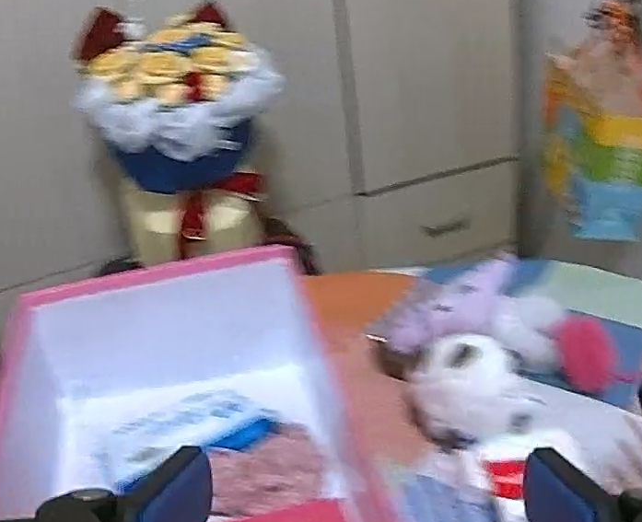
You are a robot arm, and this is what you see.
Of pixel (597, 377) and pixel (4, 220), which one is farther from the camera? Pixel (4, 220), it's more distant.
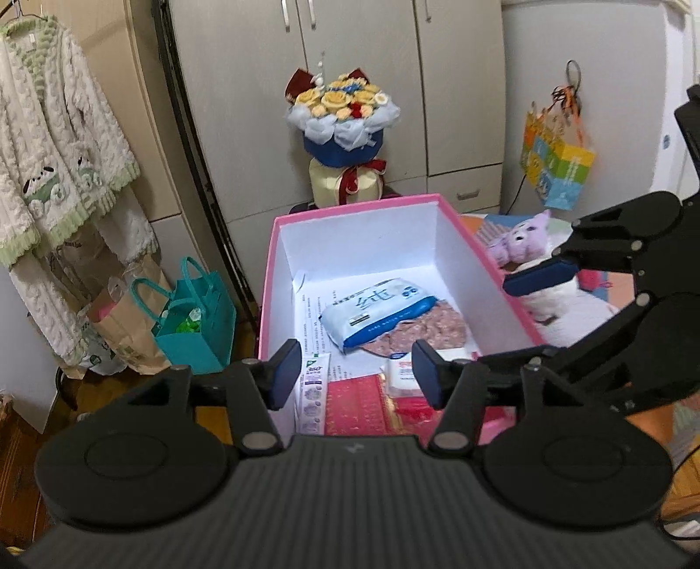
Of pixel (256, 152) and pixel (417, 252), which one is farther from the camera? Pixel (256, 152), it's more distant.
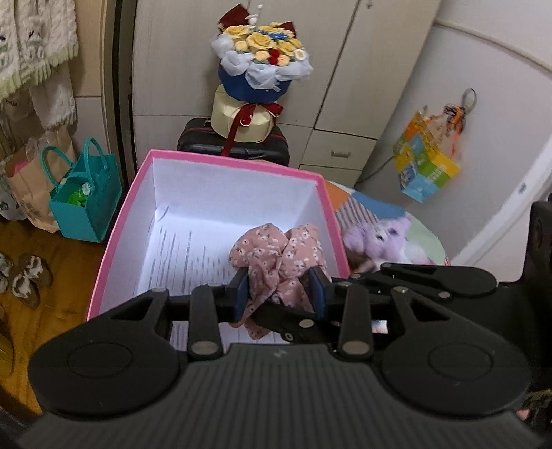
Of pixel (69, 296) and pixel (296, 262), which one is farther from the camera? Pixel (69, 296), it's more distant.
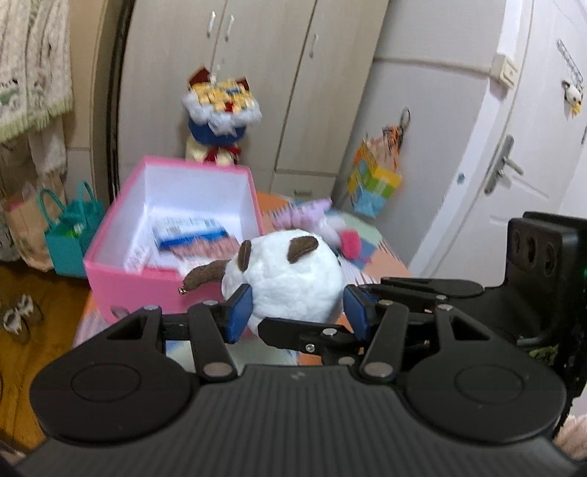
Of pixel (271, 119) and pixel (331, 310), which one is farther from the camera? Pixel (271, 119), it's more distant.
